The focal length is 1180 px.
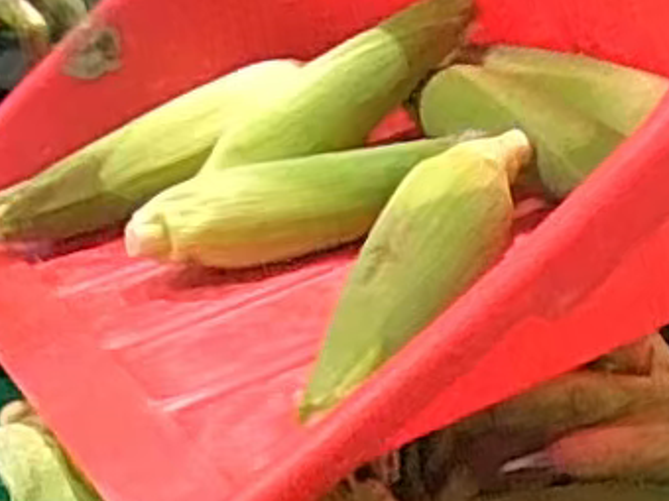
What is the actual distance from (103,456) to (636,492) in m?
0.27

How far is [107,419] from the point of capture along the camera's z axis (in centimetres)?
60.6

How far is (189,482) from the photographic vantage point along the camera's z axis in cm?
55.6

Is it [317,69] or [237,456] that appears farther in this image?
[317,69]

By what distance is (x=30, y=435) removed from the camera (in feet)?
2.04

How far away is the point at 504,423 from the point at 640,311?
0.316ft

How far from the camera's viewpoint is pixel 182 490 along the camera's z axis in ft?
1.81

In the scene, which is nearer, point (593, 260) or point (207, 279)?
point (593, 260)

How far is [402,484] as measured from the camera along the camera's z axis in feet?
1.99

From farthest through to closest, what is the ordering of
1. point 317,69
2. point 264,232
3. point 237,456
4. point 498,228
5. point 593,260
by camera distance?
point 317,69, point 264,232, point 498,228, point 237,456, point 593,260

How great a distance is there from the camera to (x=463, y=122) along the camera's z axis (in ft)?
2.52

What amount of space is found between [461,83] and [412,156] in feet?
0.24

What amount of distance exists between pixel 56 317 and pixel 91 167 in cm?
12.1

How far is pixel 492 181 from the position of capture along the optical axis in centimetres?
67.6

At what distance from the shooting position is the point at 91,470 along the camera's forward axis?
578 millimetres

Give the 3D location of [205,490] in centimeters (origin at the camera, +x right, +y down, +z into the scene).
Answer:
(-5.9, 10.9, 54.8)

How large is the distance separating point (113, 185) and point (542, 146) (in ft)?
0.92

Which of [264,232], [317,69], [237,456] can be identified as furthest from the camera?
[317,69]

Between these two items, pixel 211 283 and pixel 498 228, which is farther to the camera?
pixel 211 283

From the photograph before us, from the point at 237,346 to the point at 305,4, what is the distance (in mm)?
329

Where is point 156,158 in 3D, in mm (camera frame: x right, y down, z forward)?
(-120, -63, 797)

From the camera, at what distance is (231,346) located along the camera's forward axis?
2.175 feet

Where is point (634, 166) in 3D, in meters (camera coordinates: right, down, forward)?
(0.127, -0.036, 0.493)
